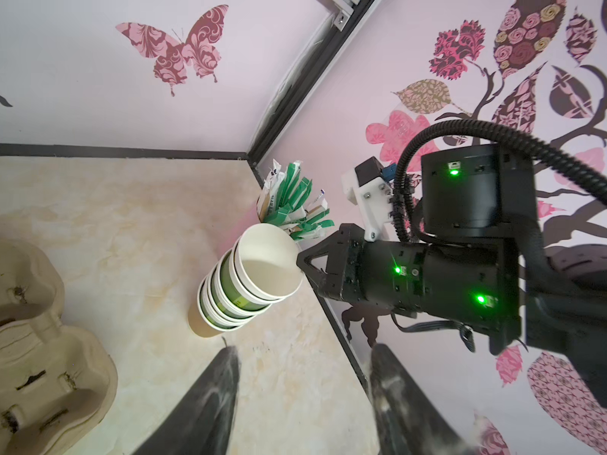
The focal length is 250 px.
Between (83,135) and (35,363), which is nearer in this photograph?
(35,363)

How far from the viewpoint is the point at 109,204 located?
1.426 feet

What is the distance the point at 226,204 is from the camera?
0.595m

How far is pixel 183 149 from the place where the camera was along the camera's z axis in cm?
62.3

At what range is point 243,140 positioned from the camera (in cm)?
71.8

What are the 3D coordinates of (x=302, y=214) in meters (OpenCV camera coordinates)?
(-0.002, -0.020, 0.389)

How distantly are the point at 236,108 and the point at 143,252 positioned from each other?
37.9 cm

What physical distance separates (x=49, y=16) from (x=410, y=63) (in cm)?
56.4

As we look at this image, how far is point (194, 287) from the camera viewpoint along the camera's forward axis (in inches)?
18.02

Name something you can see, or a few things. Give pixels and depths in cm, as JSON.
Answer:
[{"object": "nested cups", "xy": [245, 283], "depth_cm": 28.8}, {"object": "top cup", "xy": [269, 271], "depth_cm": 32.4}]

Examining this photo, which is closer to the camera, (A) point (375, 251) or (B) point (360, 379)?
(A) point (375, 251)

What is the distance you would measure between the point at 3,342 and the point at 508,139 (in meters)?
0.451

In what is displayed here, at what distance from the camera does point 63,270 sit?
1.171 feet

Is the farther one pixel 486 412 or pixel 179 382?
pixel 486 412

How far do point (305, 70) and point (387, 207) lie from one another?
0.483 meters

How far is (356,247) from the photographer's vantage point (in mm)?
245

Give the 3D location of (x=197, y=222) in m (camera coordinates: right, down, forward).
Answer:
(-0.219, -0.010, 0.524)

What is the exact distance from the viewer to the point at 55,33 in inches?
13.25
